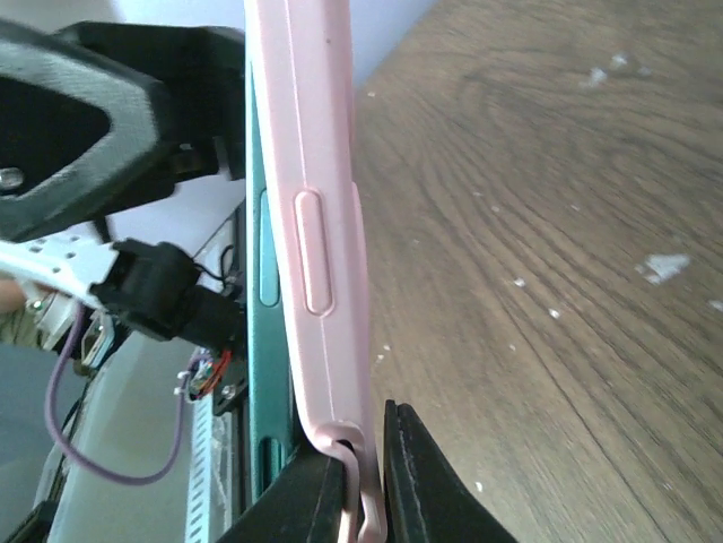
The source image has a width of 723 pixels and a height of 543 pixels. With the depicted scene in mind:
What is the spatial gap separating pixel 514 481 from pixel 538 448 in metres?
0.020

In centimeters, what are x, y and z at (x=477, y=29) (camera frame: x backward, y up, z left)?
(-46.1, 25.4, -12.4)

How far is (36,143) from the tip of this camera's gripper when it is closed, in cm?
13.3

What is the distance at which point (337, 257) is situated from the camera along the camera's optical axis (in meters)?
0.060

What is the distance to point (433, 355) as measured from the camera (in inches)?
11.60

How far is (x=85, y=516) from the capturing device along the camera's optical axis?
58.1 centimetres

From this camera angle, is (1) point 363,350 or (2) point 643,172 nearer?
(1) point 363,350

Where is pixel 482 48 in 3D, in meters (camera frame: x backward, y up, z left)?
(-0.436, 0.222, -0.123)

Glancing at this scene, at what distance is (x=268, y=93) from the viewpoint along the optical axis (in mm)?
53

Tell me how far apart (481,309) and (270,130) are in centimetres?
25.1

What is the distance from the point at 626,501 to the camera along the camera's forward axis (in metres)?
0.183

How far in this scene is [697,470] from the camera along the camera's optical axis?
0.172 metres

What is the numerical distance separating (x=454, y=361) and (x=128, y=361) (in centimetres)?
69.1

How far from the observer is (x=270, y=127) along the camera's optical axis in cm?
5.4

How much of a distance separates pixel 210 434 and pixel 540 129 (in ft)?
1.353

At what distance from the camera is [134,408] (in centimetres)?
64.0

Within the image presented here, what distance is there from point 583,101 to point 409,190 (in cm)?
15.6

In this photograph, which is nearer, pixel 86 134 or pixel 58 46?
pixel 58 46

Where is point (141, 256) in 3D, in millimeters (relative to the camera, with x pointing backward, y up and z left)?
(-421, 15, 209)

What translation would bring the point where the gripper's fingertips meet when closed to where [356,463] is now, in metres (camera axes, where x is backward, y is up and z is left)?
(0.027, 0.005, 0.002)

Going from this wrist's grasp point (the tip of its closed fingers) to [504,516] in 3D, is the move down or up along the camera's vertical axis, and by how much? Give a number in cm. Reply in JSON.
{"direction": "down", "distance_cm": 8.6}

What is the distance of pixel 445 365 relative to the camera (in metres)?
0.284

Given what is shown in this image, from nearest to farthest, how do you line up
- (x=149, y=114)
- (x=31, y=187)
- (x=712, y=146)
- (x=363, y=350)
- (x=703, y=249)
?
(x=363, y=350)
(x=149, y=114)
(x=31, y=187)
(x=703, y=249)
(x=712, y=146)

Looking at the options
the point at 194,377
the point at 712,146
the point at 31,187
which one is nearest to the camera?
the point at 31,187

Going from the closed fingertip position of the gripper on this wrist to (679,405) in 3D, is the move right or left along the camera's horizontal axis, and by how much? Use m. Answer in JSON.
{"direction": "right", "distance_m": 0.135}

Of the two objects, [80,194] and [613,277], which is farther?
[613,277]

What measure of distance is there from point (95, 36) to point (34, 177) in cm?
6.0
